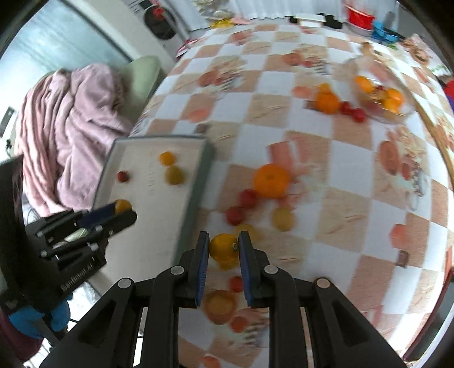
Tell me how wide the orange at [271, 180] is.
That'd be about 3.9 centimetres.
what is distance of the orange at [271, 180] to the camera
It's 17.4 centimetres away.
